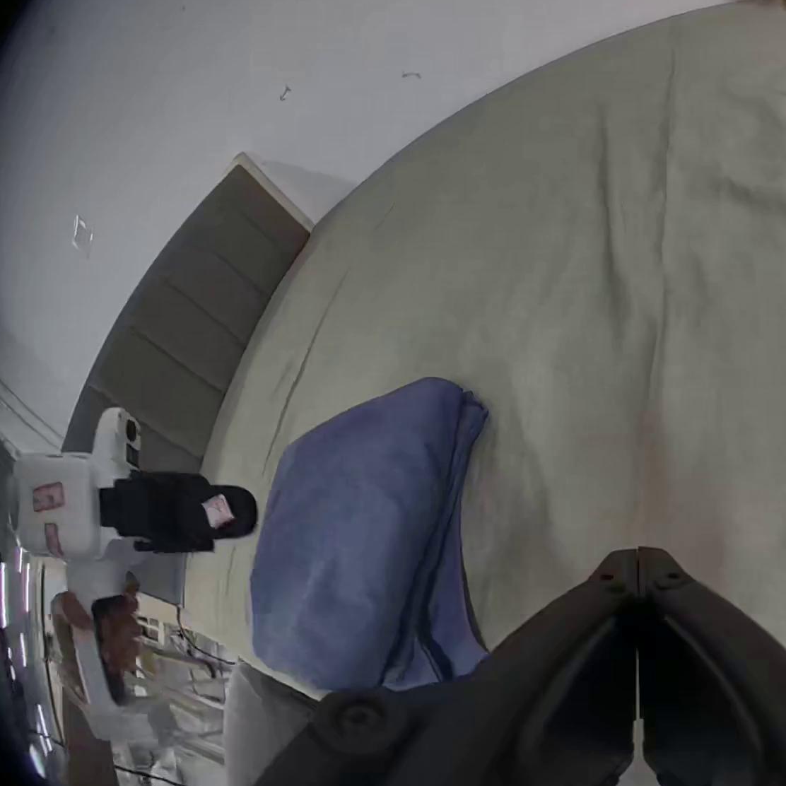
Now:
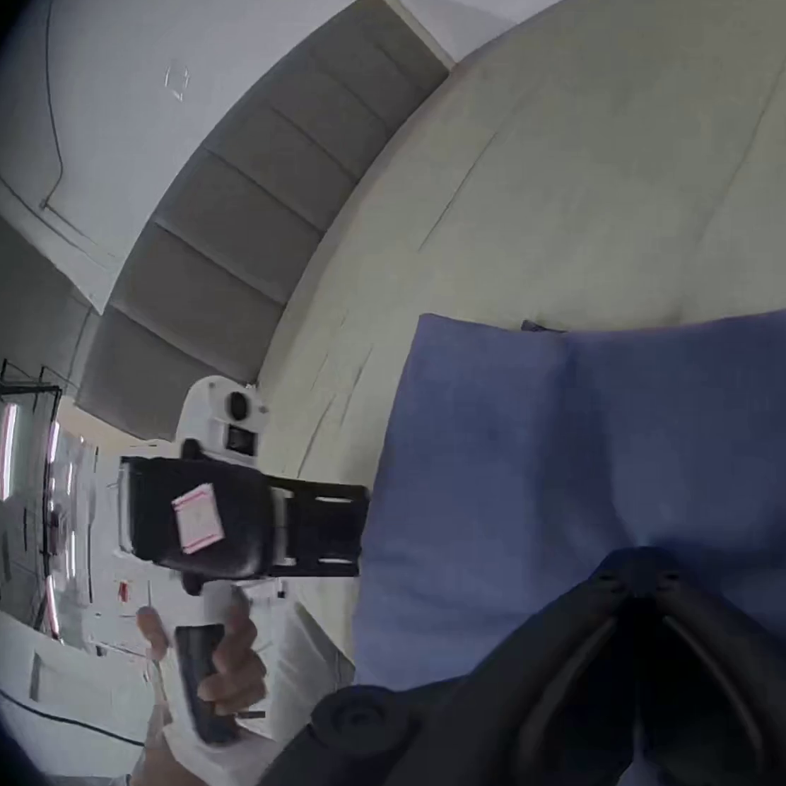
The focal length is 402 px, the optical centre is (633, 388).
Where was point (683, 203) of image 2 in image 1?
[398, 352]
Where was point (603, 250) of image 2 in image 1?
[365, 388]
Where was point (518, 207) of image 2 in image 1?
[334, 367]
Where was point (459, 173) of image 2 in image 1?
[308, 342]
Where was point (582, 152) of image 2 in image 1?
[365, 323]
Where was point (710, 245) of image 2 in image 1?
[403, 374]
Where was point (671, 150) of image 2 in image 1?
[400, 316]
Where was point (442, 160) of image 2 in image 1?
[299, 330]
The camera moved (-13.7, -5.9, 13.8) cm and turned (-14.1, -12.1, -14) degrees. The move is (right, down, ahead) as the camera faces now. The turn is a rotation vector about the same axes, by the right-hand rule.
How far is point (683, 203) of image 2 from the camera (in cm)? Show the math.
Same point in image 1: (398, 352)
Lens distortion: too large to triangulate
Depth by eye ≈ 18.2 cm
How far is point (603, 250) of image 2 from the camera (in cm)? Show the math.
Same point in image 1: (365, 388)
Lens distortion: too large to triangulate
Depth by eye ≈ 19.3 cm
